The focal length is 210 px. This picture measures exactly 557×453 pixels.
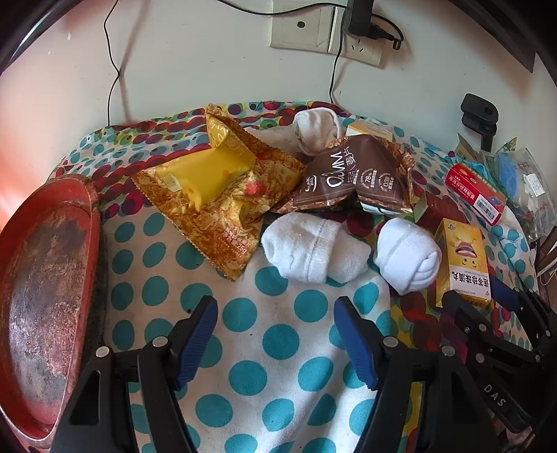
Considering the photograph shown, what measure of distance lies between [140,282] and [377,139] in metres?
0.216

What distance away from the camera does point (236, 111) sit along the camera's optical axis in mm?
293

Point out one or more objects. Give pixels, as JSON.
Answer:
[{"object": "worn red tray", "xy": [45, 278]}]

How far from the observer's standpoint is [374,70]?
0.755 ft

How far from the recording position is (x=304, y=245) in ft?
0.445

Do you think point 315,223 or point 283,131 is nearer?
point 315,223

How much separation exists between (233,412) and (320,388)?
2.26 inches

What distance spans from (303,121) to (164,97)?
258 mm

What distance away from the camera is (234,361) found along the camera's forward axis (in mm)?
121

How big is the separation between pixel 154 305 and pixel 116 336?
44 mm

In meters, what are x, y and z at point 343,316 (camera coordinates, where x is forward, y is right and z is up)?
(0.096, 0.033, -0.037)

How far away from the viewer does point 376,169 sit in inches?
4.77

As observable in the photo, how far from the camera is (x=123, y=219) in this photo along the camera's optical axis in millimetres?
177

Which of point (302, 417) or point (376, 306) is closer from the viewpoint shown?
point (302, 417)

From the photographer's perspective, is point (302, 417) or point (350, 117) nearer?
point (302, 417)

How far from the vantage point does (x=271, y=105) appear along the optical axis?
29.0cm

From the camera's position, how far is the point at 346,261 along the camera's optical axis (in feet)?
0.446

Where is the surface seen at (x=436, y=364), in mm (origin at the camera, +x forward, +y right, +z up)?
(55, 63, -48)
